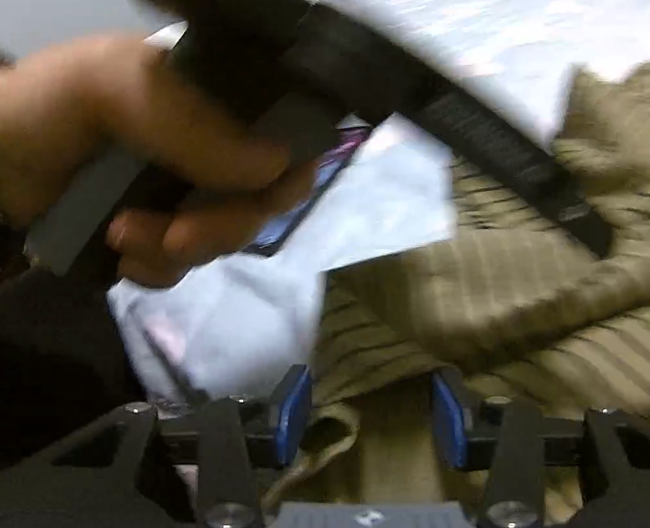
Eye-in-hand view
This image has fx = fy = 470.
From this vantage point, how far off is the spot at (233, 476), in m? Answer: Around 0.068 m.
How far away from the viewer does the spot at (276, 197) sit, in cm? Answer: Around 14.9 cm.
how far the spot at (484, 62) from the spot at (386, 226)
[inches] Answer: Around 12.0 in.
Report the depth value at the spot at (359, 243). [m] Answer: Around 0.339 m.
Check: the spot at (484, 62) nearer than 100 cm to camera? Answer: Yes.
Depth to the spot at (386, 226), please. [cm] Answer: Around 34.4 cm.
